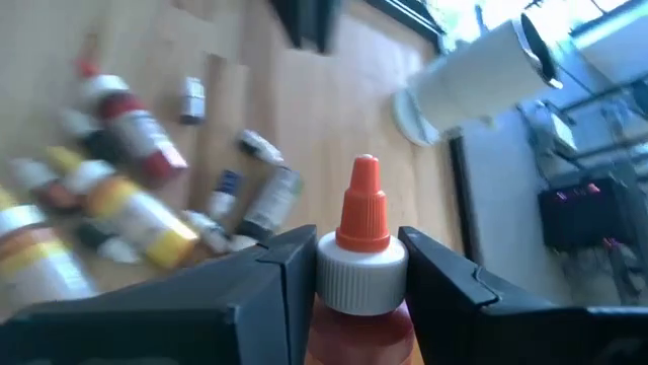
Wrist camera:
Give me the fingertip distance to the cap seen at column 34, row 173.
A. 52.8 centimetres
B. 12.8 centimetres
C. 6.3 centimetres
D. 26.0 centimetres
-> D
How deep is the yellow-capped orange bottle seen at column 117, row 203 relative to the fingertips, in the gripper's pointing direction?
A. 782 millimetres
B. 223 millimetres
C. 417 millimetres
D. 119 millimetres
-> D
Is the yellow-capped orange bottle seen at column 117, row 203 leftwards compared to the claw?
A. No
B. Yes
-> B
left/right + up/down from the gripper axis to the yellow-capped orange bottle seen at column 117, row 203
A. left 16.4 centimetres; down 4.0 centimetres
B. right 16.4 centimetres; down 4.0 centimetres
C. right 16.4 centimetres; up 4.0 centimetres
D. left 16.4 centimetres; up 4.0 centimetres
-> A
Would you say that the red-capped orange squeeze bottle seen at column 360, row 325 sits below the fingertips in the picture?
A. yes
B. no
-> A
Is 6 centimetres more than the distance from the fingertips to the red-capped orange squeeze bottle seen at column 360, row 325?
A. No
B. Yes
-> B
